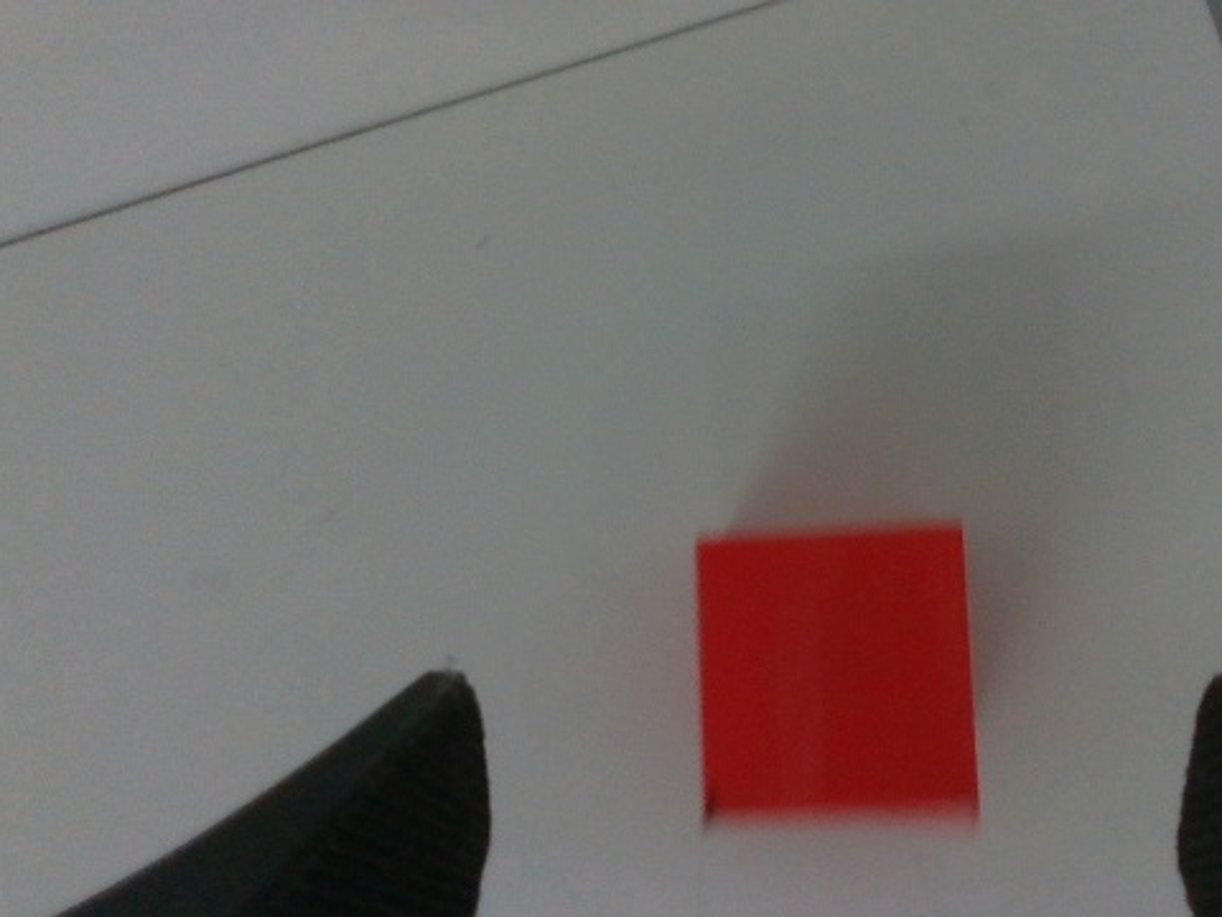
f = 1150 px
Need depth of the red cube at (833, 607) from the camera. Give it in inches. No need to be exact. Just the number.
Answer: 8
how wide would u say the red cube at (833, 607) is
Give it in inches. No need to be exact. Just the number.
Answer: 2
